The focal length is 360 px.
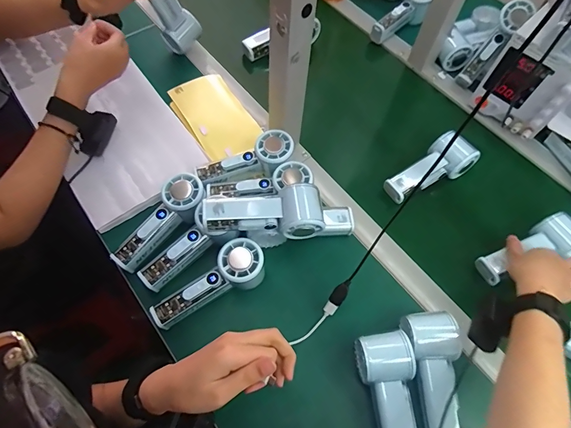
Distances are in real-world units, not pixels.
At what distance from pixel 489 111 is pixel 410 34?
0.854 feet

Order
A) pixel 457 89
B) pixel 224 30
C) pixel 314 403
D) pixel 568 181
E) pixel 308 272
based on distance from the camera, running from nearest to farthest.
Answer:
pixel 314 403, pixel 308 272, pixel 568 181, pixel 457 89, pixel 224 30

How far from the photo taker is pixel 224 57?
106.7 cm

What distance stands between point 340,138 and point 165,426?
1304 millimetres

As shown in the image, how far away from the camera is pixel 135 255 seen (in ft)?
1.580

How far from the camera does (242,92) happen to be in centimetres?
67.3

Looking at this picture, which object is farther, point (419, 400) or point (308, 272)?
point (308, 272)

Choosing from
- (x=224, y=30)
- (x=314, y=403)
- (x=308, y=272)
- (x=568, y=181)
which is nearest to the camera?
(x=314, y=403)

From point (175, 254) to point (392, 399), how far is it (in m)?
0.317

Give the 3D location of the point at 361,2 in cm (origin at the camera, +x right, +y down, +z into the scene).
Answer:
(17.5, -48.7, 83.0)

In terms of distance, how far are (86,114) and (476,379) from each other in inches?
25.89

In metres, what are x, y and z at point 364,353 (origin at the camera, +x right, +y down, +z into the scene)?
(0.091, 0.161, 0.416)

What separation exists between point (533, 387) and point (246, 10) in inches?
41.27

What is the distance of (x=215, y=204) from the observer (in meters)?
0.450

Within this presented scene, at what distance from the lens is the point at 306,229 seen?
0.458m

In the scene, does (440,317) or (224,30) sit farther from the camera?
(224,30)

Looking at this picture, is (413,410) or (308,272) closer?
(413,410)

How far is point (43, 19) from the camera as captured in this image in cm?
63.8

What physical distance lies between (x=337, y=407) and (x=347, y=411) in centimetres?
1.3

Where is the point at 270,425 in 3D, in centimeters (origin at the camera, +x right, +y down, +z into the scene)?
(-1.8, 25.5, 43.5)

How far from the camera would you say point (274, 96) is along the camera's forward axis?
50.9 centimetres

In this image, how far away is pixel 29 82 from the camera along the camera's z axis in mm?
638

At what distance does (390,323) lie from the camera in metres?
0.461
